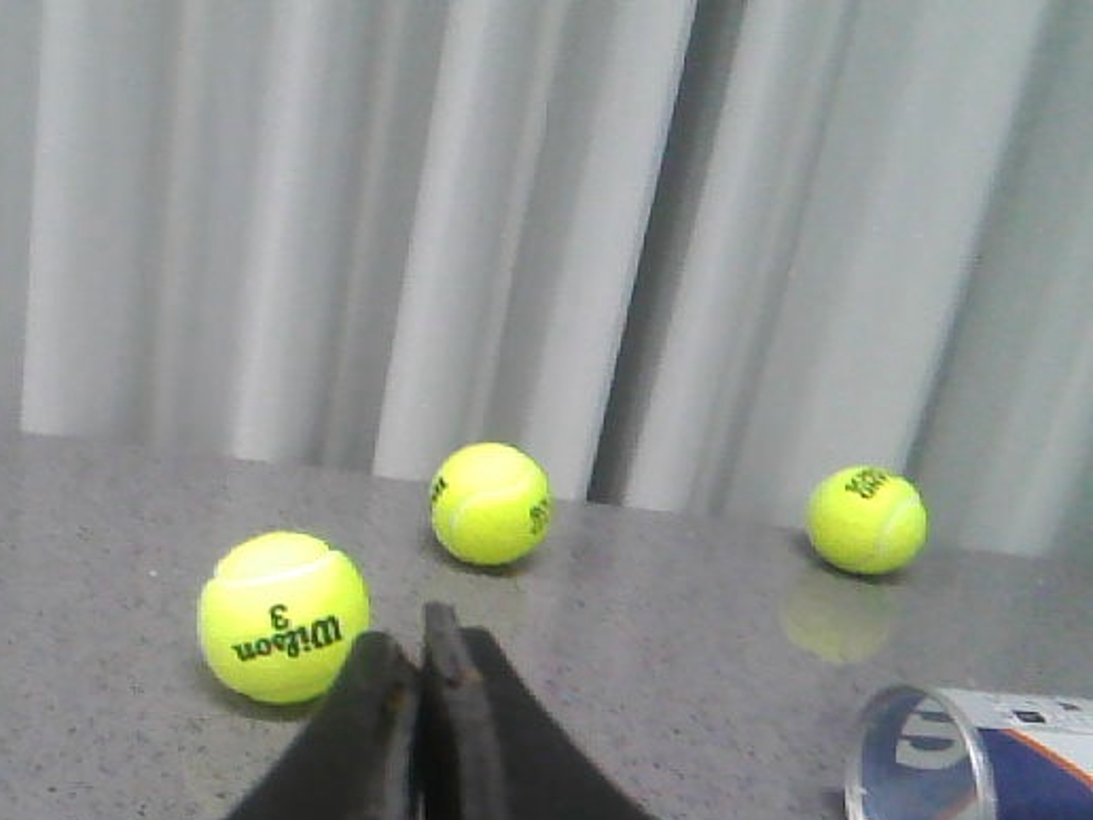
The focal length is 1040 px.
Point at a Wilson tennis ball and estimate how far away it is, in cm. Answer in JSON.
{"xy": [865, 513], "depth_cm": 61.4}
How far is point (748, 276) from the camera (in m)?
0.670
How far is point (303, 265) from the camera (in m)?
0.644
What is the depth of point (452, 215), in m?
0.634
